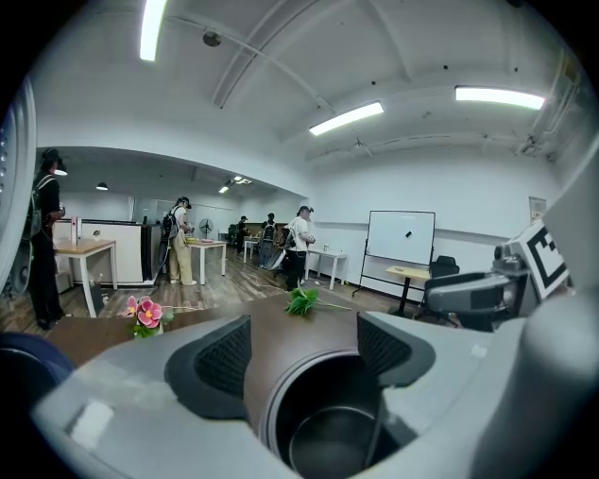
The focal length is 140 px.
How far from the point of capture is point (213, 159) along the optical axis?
2.12 m

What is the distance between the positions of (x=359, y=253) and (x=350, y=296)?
95.2 cm

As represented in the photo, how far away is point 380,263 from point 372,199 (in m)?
1.30

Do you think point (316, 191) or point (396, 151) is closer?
point (396, 151)

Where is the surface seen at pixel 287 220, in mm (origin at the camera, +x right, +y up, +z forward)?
(-385, 617, 4619)

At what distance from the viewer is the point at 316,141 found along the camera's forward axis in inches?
115.27

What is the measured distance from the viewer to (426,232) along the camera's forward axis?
185.9 centimetres

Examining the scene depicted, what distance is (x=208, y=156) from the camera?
2.05 metres

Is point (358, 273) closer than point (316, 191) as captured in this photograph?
Yes

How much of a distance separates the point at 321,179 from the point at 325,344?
149.20 inches

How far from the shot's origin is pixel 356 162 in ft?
9.58

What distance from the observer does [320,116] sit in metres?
2.17

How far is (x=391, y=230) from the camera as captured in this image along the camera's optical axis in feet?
7.54

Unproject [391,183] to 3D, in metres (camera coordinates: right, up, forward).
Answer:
(1.796, 1.113, 2.406)

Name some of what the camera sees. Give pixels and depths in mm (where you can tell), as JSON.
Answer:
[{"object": "whiteboard", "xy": [402, 238], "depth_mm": 2149}, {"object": "pot", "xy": [328, 423]}]

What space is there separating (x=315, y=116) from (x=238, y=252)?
4.97m

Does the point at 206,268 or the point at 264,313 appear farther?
the point at 206,268

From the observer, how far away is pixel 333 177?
3.36m
